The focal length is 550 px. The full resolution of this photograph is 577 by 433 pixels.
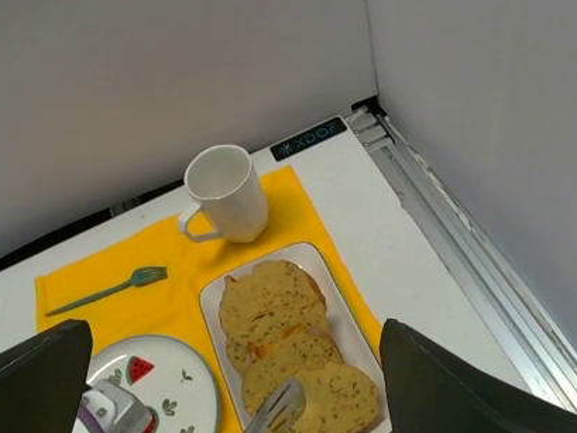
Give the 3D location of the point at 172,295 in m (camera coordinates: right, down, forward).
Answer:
(-0.148, 0.101, 0.693)

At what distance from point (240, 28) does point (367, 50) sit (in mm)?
184

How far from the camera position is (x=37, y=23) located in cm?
60.0

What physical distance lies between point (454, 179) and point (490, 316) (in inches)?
7.40

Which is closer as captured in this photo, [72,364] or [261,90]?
[72,364]

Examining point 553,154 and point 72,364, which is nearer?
point 72,364

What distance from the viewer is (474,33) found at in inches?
20.69

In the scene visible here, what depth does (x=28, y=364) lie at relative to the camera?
10.5 cm

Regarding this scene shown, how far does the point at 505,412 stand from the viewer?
0.088 meters

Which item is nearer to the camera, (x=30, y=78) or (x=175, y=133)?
(x=30, y=78)

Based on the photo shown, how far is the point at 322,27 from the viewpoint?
0.722m

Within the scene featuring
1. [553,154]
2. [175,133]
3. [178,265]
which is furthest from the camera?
[175,133]

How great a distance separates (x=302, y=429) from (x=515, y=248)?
1.034 feet

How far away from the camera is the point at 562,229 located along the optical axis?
532mm

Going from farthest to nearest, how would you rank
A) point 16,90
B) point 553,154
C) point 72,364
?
1. point 16,90
2. point 553,154
3. point 72,364

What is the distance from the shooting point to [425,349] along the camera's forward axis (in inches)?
4.80

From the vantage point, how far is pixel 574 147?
464mm

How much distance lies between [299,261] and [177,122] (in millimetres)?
264

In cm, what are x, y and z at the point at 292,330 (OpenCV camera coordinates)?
(0.4, 11.9, 56.6)

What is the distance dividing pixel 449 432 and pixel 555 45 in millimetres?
408

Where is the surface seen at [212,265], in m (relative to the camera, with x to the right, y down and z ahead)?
(-0.099, 0.064, 0.707)

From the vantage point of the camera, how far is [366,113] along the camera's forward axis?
0.839 metres

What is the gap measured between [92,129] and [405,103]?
1.346 ft
